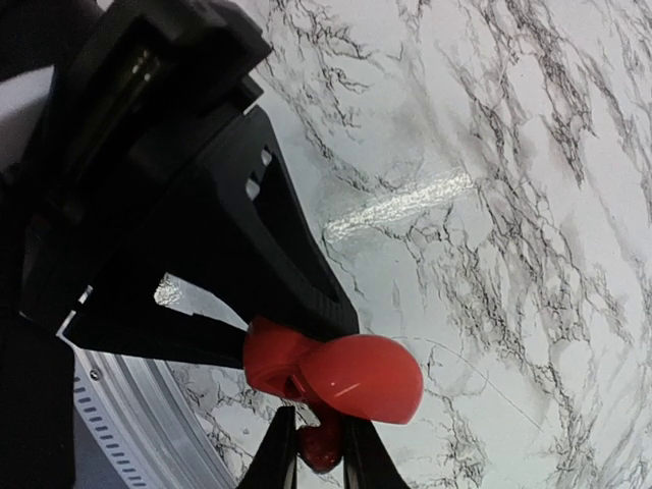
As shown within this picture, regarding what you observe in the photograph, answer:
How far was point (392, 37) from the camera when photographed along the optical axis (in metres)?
0.236

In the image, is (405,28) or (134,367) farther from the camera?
(134,367)

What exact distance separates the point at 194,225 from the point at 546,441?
1.296ft

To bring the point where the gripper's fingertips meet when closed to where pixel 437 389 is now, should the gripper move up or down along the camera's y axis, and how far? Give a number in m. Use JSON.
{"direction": "down", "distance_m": 0.069}

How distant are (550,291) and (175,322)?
294 millimetres

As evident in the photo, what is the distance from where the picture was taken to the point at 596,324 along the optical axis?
26.1 centimetres

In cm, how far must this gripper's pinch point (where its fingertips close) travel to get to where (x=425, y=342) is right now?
18.5

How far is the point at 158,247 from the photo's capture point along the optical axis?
63mm

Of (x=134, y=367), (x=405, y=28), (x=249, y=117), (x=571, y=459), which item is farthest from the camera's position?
(x=571, y=459)

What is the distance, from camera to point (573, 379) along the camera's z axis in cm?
26.6

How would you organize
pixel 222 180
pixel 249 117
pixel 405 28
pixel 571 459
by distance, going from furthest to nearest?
pixel 571 459 > pixel 405 28 > pixel 249 117 > pixel 222 180

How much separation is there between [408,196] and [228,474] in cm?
28.6

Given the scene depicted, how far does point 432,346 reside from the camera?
25.7 cm

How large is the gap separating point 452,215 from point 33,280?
0.252m

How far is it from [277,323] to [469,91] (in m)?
0.241

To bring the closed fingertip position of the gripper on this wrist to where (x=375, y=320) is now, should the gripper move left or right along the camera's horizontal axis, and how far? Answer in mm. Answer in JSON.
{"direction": "right", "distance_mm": 42}

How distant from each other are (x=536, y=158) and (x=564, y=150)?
0.036m

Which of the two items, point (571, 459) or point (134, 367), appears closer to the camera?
point (134, 367)

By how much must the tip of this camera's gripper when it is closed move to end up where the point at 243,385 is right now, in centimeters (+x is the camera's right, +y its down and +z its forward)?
(-5.9, 6.0, 16.3)

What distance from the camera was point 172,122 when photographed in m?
0.060

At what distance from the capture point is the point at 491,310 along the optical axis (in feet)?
0.841

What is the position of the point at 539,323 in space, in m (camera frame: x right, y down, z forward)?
(0.193, 0.070, 0.259)

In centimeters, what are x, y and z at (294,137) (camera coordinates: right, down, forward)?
(-1.6, -7.5, 24.2)

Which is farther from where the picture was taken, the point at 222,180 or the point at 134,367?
the point at 134,367

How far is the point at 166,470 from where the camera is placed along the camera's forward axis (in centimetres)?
26.7

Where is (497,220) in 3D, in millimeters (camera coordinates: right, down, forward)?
(140, -17, 250)

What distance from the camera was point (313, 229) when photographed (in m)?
0.248
